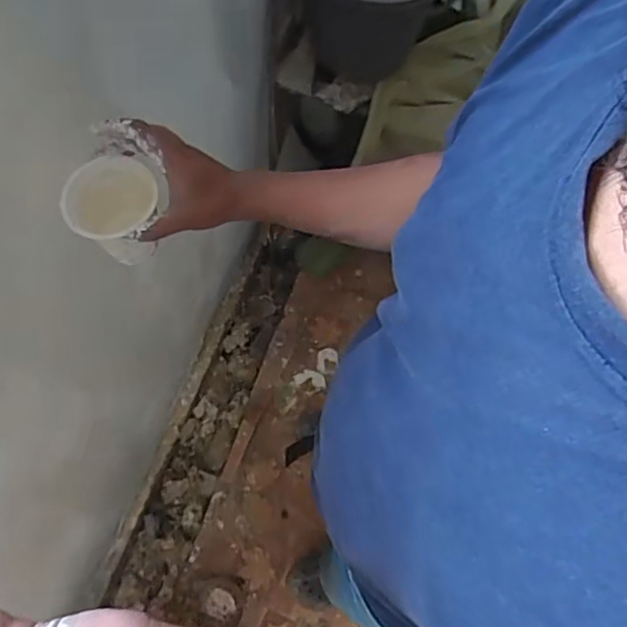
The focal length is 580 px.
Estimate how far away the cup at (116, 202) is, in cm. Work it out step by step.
Opposite edges: (120, 153), (120, 262)
Physical span ≈ 10.9 cm
Span in the image = 262 − 153 = 109 px
Depth = focal length × physical span ÷ span in the image = 580 × 10.9 ÷ 109 = 58.0 cm
